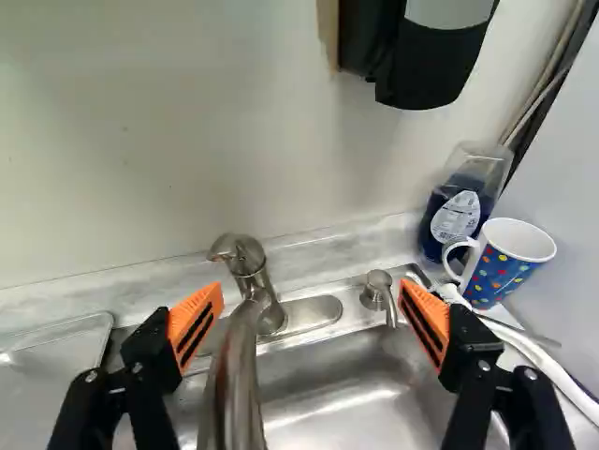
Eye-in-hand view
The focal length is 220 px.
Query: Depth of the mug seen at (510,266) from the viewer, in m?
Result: 0.298 meters
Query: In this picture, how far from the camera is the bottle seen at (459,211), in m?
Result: 0.347 meters
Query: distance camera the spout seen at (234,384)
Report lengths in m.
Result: 0.143 meters
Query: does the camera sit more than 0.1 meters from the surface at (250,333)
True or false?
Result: true
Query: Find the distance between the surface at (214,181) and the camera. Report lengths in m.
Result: 0.308 meters
